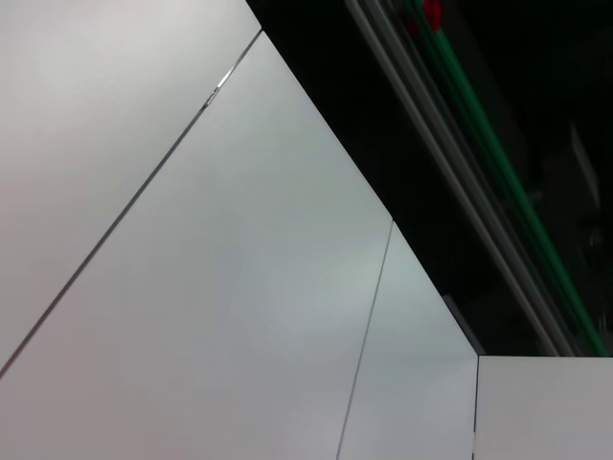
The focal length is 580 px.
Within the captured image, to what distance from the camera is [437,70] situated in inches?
64.55

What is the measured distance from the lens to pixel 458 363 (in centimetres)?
97.4

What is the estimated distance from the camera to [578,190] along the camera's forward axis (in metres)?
2.006

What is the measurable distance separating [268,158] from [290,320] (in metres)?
0.195

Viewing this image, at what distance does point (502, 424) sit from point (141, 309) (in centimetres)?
70.9

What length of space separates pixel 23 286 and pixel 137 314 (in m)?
0.098

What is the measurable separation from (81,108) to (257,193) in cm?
21.9

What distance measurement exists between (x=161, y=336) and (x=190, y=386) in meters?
0.054

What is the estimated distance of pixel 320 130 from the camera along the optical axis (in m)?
0.809

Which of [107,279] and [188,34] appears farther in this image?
[188,34]

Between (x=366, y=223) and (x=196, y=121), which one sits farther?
(x=366, y=223)

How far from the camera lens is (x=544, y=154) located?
195.8cm

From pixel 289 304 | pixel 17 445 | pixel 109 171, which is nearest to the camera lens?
pixel 17 445

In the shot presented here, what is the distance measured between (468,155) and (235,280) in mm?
1259

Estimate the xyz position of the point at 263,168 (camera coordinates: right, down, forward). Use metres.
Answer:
(-0.043, -0.077, 0.691)

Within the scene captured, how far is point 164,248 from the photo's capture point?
0.547m

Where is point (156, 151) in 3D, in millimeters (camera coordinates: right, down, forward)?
(-140, -79, 570)

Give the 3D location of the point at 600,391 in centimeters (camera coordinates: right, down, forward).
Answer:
(49.3, 26.1, 96.9)

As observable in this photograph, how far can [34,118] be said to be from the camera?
18.93 inches

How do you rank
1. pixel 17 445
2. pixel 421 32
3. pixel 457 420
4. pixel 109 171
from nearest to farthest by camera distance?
pixel 17 445 → pixel 109 171 → pixel 457 420 → pixel 421 32

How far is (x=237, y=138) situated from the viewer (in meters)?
0.667

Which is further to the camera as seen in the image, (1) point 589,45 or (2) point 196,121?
(1) point 589,45

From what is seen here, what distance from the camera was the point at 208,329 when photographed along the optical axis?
565 millimetres
